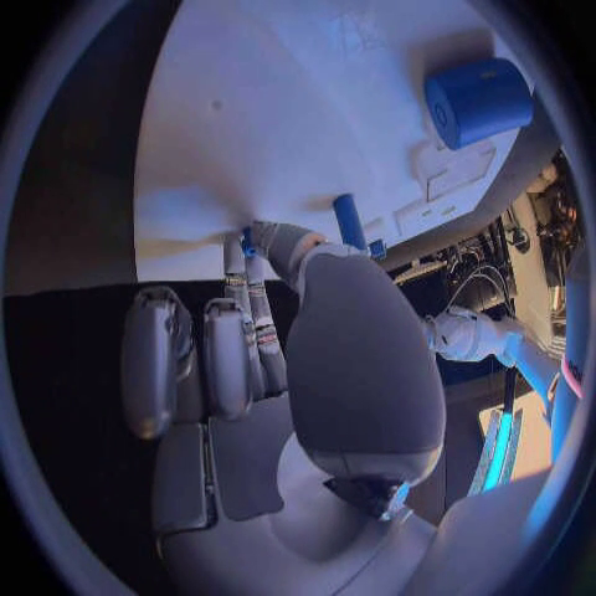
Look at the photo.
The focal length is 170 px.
**Question:** Does the gap between the lens and the blue peg near (x=348, y=222) exceed 7.6 centimeters?
**Answer:** Yes.

**Question:** depth check: the point at (x=371, y=135) beyond the point at (x=198, y=262)?
**Answer:** No.

**Question:** So how far away from us is the point at (x=148, y=229) in this picture?
**Answer:** It's roughly 8.2 centimeters from the lens.

**Question:** Distance of the point at (x=371, y=135) relative to the blue peg near (x=348, y=222)?
**Answer:** The distance is about 4.7 centimeters.

**Question:** Please tell me whether the point at (x=149, y=275) or the point at (x=376, y=140) is farther from the camera.
**Answer:** The farther one is the point at (x=149, y=275).

**Question:** Say which is more distant from the camera: the point at (x=173, y=196) or the point at (x=147, y=246).
**Answer:** The point at (x=147, y=246) is further away.

